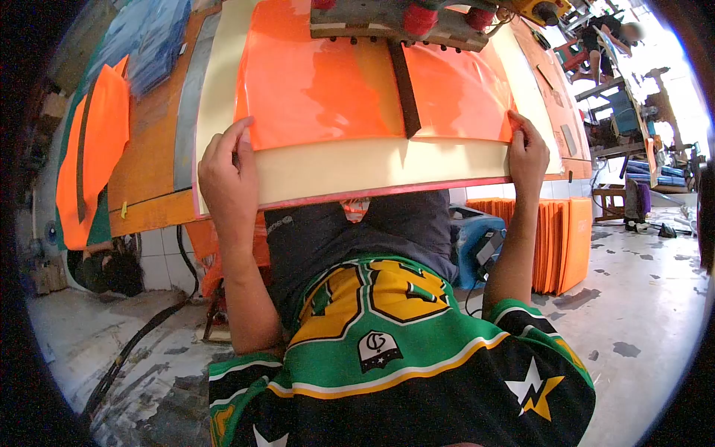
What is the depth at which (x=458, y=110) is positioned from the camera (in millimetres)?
324

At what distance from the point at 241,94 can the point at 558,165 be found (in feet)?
2.050

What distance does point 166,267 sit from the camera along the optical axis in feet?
3.357

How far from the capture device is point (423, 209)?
18.00 inches

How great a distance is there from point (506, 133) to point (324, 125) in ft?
1.039

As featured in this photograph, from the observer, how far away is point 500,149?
34.0 cm

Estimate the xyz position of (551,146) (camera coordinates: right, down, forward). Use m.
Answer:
(0.415, -0.158, 0.368)

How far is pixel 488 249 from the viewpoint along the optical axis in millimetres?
661

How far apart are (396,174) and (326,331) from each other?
0.233 m

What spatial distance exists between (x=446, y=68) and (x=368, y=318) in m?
0.419

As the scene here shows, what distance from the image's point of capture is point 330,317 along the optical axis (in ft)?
0.995

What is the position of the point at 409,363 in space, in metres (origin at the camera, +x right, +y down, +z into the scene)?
(0.045, 0.154, 0.203)

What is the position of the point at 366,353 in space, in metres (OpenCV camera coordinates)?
(0.000, 0.156, 0.231)

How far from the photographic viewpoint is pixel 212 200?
23.3 centimetres

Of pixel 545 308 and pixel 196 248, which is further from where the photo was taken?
pixel 196 248

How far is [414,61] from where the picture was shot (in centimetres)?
31.3

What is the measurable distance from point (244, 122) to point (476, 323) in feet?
1.297

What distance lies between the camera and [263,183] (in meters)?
0.288

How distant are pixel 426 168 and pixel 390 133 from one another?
0.071m
